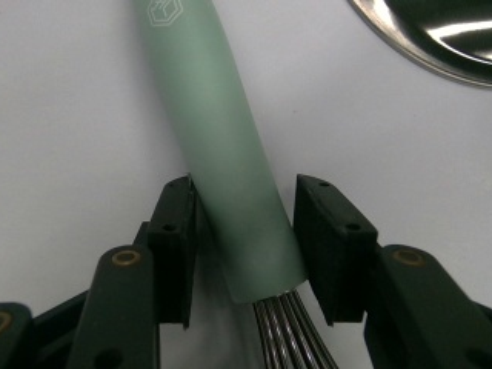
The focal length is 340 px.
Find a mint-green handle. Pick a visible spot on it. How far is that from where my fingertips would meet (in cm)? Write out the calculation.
Where the fingertips would meet: at (239, 206), depth ≈ 11.4 cm
Mint-green handle: at (186, 45), depth ≈ 8.1 cm
Forward = object depth - fingertip depth = 8.1 - 11.4 = -3.3 cm
Right of the fingertips ≈ -1.5 cm
Down from the fingertips ≈ -4.2 cm
Straight-line distance = √(forward² + right² + down²) = √((-3.3)² + (-1.5)² + (-4.2)²) = 5.5 cm
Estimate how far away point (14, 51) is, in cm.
11.1
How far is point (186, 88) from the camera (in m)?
0.081
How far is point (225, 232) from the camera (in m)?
0.079
